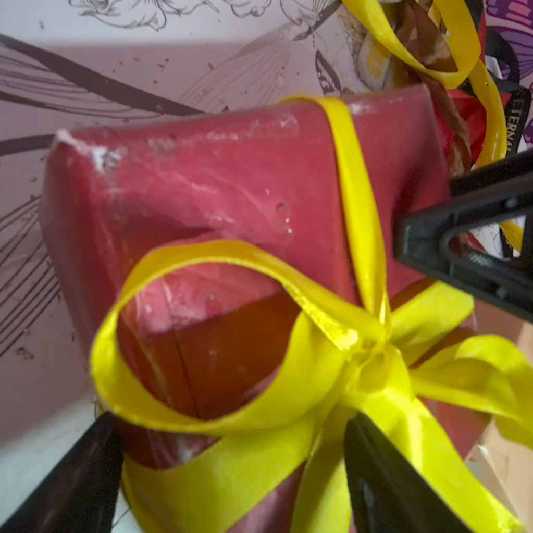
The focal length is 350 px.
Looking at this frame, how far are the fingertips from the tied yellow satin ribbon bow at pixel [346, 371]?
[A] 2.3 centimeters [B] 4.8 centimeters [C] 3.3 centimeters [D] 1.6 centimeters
[C] 3.3 centimeters
